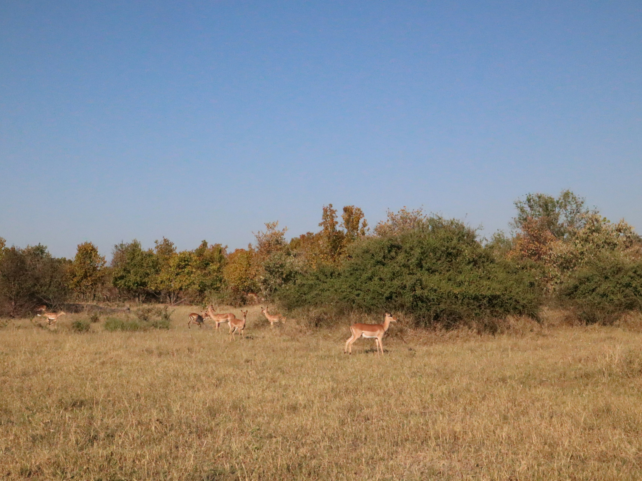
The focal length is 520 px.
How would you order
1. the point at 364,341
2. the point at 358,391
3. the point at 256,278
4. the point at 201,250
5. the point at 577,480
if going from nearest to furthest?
1. the point at 577,480
2. the point at 358,391
3. the point at 364,341
4. the point at 256,278
5. the point at 201,250

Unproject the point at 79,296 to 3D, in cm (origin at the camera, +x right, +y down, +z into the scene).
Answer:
(-2004, 469, 4277)

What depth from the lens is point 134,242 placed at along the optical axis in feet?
158

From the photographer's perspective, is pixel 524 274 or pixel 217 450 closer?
pixel 217 450

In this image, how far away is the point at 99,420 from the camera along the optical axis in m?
8.30

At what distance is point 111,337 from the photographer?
18.8 meters

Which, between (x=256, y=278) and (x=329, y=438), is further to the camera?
(x=256, y=278)

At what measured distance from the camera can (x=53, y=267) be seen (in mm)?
31335

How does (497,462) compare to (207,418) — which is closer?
(497,462)

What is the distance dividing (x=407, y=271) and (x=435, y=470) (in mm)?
14145

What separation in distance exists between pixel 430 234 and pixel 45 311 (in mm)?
20736

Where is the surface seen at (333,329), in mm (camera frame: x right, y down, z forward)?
(489, 3566, 20916)

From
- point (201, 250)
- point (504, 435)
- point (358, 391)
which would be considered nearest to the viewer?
point (504, 435)

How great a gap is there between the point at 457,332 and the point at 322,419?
37.9 ft

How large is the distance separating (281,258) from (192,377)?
61.4 feet

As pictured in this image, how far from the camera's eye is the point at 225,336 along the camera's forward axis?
2030 centimetres

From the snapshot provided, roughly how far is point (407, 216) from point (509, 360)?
25781 millimetres

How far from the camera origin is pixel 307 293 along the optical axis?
76.9 feet

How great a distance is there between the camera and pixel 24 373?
40.0ft

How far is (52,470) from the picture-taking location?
6198mm

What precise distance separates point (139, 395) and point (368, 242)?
13.6 metres

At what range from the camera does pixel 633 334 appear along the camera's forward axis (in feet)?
63.2

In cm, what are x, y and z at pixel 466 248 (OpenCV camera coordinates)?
(592, 34, 2135)
